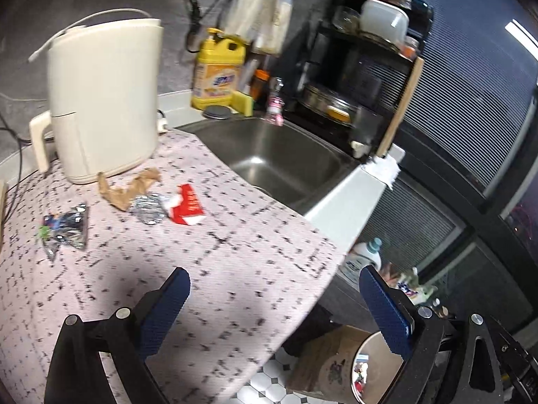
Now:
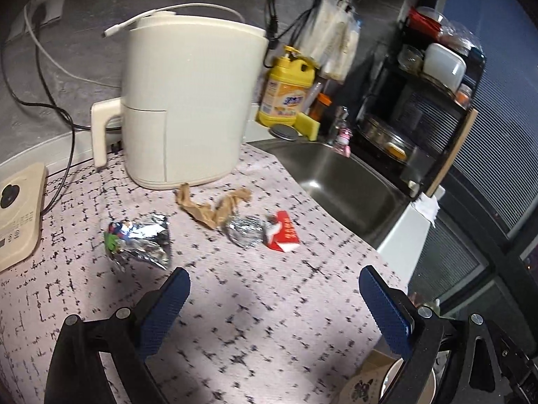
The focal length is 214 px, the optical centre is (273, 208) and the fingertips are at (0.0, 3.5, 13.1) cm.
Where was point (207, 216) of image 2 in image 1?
[118, 199]
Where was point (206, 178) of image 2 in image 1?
[124, 166]
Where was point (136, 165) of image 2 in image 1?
[67, 165]
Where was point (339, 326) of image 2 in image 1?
[246, 300]
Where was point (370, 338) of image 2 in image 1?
[288, 316]
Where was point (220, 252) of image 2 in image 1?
[129, 231]
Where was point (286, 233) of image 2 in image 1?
[190, 206]
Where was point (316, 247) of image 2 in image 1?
[225, 217]
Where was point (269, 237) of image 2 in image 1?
[169, 211]
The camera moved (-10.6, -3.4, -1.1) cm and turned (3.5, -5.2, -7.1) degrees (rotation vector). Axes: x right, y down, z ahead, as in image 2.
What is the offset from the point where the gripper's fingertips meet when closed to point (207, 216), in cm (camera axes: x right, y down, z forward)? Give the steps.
Match in image 1: (118, 199)
Lens distortion: too large to triangulate
Estimated depth ≈ 27.0 cm
Right of the camera ≈ -8.6 cm
Down from the camera ≈ 1.0 cm
From the fingertips = (right, down, depth) − fingertips = (-8.6, 1.0, 27.0) − (0.0, 3.5, 13.1) = (-8.6, -2.5, 13.9) cm
Is that point where the fingertips would close? no
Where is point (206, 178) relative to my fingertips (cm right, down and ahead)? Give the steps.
Match in image 1: (124, 166)
Lens distortion: too large to triangulate
Estimated depth ≈ 32.7 cm
Right of the camera ≈ -10.6 cm
Down from the camera ≈ -4.8 cm
From the fingertips = (right, down, depth) − fingertips = (-10.6, -4.8, 32.7) − (0.0, 3.5, 13.1) = (-10.6, -8.3, 19.6) cm
Is that point where the fingertips would close? no
